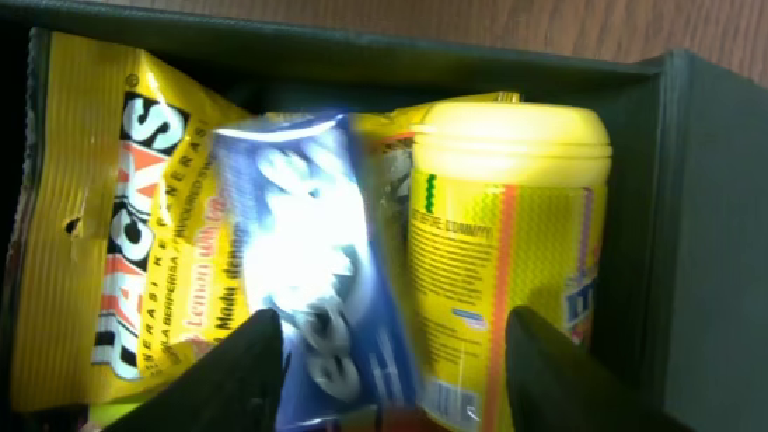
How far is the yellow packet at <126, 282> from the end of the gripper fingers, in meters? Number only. 0.087
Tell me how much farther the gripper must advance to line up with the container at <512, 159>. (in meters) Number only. 0.025
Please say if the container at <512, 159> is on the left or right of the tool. right
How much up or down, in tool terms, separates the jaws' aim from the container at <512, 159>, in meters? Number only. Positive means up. 0.032
